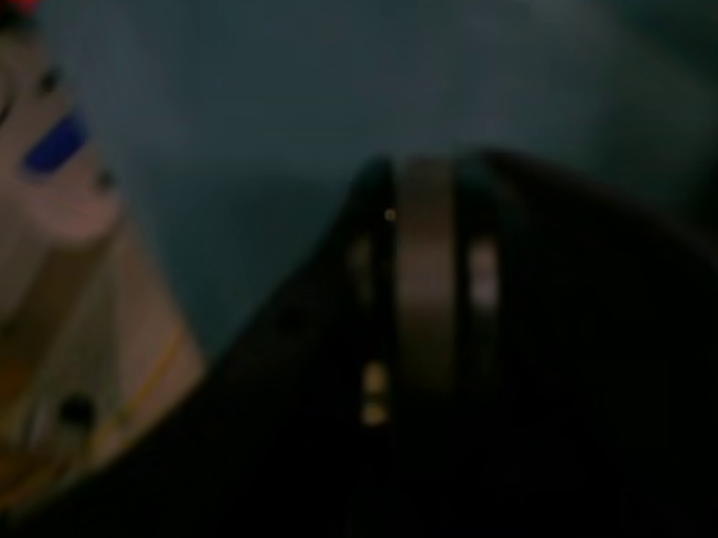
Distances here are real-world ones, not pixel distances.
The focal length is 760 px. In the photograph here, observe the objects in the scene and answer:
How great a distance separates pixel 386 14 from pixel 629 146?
0.310ft

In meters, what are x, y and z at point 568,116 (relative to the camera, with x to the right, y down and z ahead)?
(0.051, -0.037, 0.179)

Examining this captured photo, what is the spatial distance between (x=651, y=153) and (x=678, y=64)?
0.021m

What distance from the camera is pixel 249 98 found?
27.0 centimetres

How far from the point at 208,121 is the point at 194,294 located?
0.210ft

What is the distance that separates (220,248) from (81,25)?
170 millimetres

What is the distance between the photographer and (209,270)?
10.60 inches

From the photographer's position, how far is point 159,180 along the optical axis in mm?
303

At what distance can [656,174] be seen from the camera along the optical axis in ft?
0.530

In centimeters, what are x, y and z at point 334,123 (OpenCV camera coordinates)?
(-0.7, -4.6, 23.8)

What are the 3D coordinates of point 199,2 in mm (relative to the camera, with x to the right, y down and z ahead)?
(-61, -104, 300)

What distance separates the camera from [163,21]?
0.318 metres

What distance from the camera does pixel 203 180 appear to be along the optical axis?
0.923ft

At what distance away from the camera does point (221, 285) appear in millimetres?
263

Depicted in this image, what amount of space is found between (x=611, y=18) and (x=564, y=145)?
0.032 metres

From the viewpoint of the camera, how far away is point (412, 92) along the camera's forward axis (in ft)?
0.708

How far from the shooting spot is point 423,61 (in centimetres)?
21.4

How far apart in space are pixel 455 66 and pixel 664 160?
0.068m
